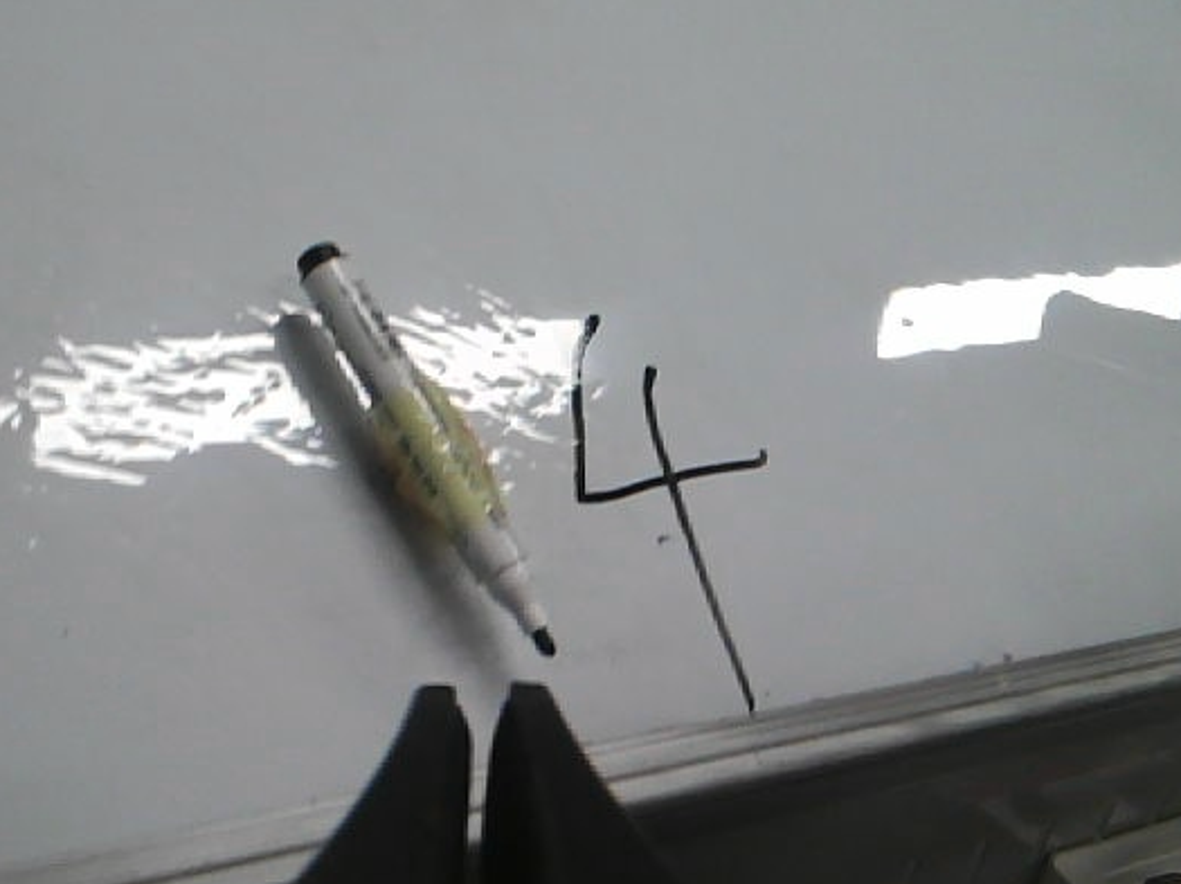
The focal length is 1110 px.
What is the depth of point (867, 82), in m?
0.446
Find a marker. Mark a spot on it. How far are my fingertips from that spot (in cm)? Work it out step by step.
Where the fingertips would meet: at (478, 765), depth ≈ 11.6 cm
Marker: at (444, 473), depth ≈ 28.8 cm
Forward = object depth - fingertip depth = 28.8 - 11.6 = 17.2 cm
Right of the fingertips ≈ -1.0 cm
Down from the fingertips ≈ -2.7 cm
Total distance = √(forward² + right² + down²) = √(17.2² + (-1.0)² + (-2.7)²) = 17.4 cm
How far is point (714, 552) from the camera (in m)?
0.338
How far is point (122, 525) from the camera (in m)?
0.280
